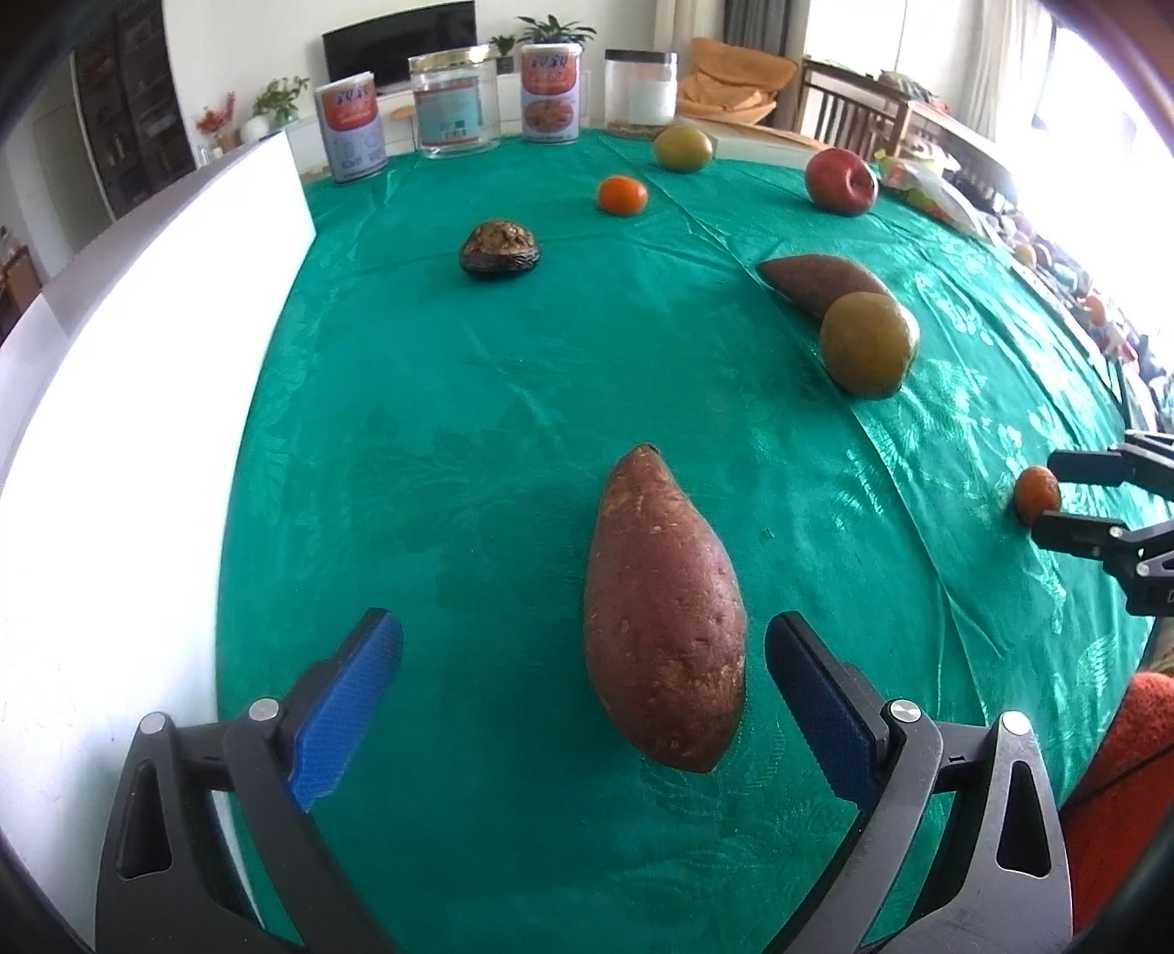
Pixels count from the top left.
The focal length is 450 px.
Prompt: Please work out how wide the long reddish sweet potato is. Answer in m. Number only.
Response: 0.039

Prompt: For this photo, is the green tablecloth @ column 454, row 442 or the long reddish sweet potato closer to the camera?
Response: long reddish sweet potato

